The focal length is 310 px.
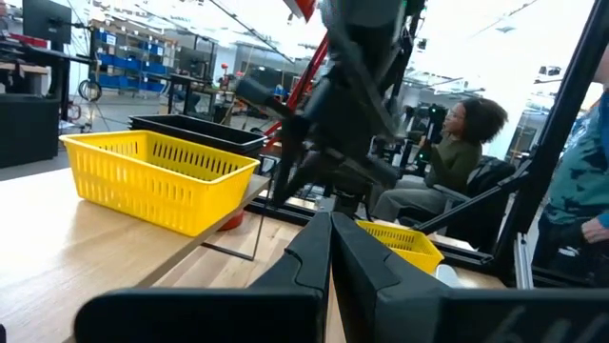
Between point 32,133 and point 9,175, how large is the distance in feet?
1.428

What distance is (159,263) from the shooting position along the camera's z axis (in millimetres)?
217

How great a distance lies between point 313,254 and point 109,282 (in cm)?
17.4

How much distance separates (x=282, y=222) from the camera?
0.701 metres

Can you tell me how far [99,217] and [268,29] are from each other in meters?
4.627

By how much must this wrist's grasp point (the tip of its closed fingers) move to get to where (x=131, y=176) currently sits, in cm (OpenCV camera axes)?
(-16.2, -1.6, 15.6)

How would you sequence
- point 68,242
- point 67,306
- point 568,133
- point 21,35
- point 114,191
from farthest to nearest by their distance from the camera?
point 21,35, point 568,133, point 114,191, point 68,242, point 67,306

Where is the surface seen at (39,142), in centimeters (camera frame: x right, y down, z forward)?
(-222.7, -26.0, 253.9)

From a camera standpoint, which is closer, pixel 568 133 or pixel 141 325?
pixel 141 325

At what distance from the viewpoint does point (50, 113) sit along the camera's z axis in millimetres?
2581

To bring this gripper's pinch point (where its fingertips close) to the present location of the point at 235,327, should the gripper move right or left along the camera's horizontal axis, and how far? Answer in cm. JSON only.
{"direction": "left", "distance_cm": 1.8}

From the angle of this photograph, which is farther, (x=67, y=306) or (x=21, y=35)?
(x=21, y=35)

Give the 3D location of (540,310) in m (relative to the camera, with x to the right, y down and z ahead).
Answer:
(0.027, 0.016, 0.035)

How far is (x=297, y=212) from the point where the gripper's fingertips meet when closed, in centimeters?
62.3

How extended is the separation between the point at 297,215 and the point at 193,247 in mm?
457

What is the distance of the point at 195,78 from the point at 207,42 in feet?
1.782

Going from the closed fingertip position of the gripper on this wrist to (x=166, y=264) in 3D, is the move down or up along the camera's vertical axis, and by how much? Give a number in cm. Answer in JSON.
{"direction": "down", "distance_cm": 4.7}

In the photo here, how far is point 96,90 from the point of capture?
3.605 meters

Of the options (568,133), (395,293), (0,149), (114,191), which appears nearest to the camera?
(395,293)

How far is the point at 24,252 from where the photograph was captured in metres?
0.197

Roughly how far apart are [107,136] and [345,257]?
1.102ft

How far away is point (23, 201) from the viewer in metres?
0.256

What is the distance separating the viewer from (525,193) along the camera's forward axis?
61.8 cm

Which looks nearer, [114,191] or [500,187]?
[114,191]

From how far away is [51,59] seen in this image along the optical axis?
3108 millimetres

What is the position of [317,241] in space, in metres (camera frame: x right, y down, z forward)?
(0.003, 0.017, 0.079)

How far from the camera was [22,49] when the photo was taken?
2842 mm
